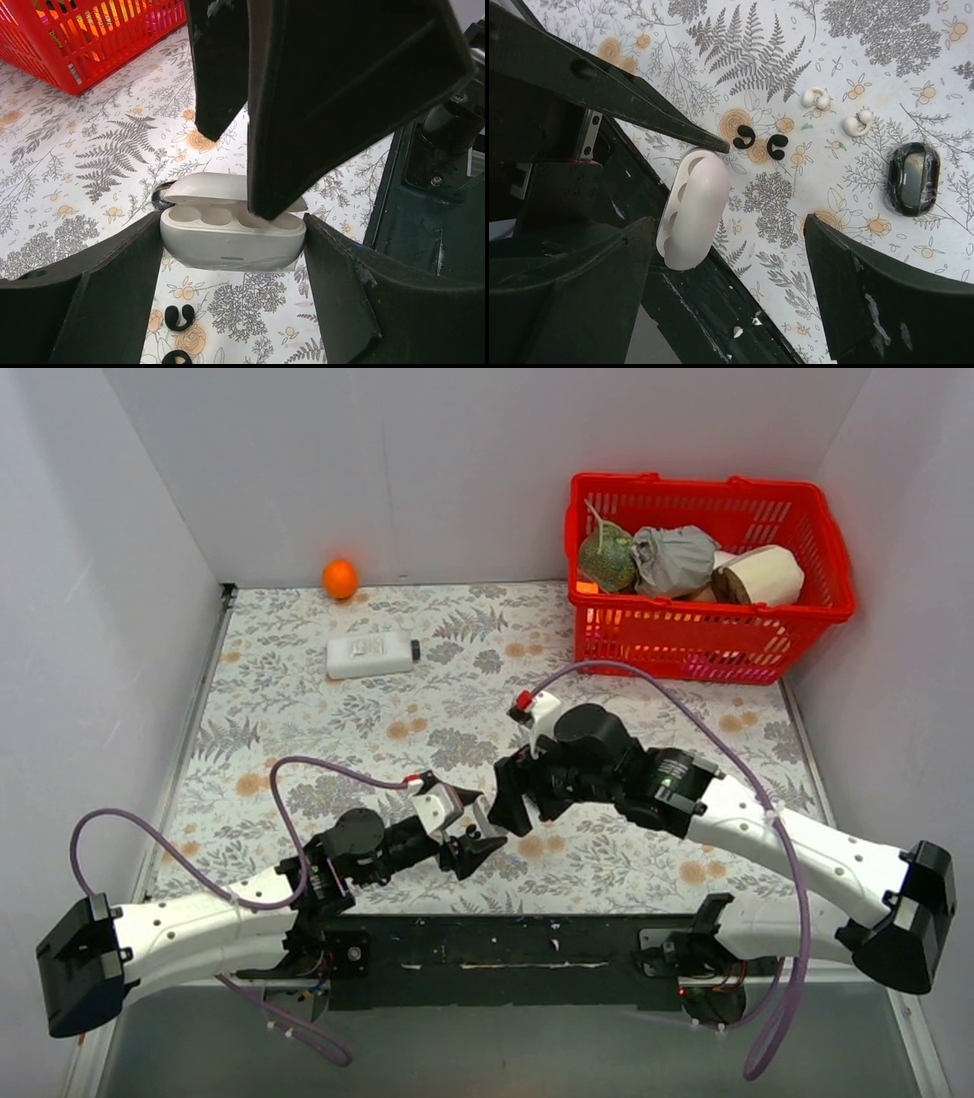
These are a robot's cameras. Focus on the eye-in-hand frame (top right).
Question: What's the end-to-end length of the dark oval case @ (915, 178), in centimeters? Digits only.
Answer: 6.6

